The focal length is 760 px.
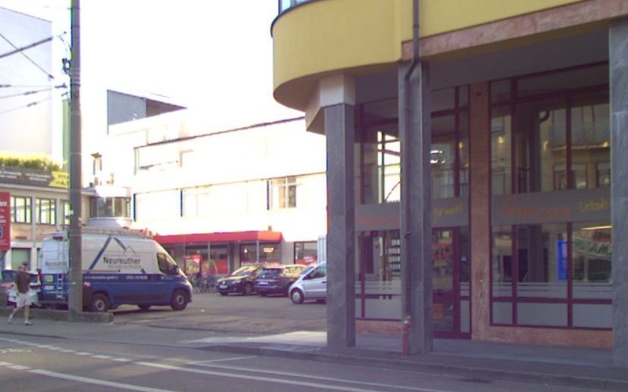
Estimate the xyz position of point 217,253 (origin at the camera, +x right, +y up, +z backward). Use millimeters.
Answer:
(-5409, -3142, -41682)

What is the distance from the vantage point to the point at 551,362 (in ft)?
46.1

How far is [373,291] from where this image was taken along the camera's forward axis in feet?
58.9

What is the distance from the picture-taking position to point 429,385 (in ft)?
39.3

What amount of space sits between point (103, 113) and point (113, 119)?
759 millimetres

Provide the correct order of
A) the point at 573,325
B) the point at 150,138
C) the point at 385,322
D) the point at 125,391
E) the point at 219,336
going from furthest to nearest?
the point at 150,138 > the point at 219,336 > the point at 385,322 > the point at 573,325 > the point at 125,391

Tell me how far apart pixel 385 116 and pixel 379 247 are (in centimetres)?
311

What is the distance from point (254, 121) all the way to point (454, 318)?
27.5 metres

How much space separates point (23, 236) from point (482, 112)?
36506mm

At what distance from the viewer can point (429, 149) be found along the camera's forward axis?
1328 cm

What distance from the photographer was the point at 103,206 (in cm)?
4869

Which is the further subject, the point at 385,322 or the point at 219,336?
the point at 219,336

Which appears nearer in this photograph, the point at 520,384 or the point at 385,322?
the point at 520,384

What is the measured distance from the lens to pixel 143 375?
13.1 meters

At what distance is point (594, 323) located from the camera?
13902 mm

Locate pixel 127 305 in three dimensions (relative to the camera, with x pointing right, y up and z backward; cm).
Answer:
(-606, -345, -2400)

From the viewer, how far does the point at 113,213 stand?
5083 cm

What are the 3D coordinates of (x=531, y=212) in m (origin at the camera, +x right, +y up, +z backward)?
(4.14, -0.33, -14.77)

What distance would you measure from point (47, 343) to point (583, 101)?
14473 mm

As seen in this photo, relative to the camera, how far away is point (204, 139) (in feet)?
150

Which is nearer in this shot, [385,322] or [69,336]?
[385,322]

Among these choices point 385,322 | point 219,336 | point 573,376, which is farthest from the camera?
point 219,336

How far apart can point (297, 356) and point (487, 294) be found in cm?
396
